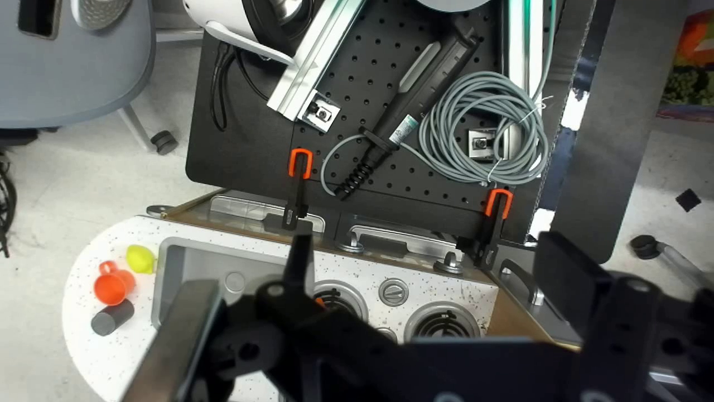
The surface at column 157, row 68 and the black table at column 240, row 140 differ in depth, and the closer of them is the black table at column 240, row 140.
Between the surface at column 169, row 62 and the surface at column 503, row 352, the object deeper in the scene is the surface at column 169, row 62.
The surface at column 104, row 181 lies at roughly 125.4 centimetres from the camera.
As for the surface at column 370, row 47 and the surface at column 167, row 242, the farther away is the surface at column 167, row 242.
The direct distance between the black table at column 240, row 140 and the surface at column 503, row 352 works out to 49.9 centimetres.
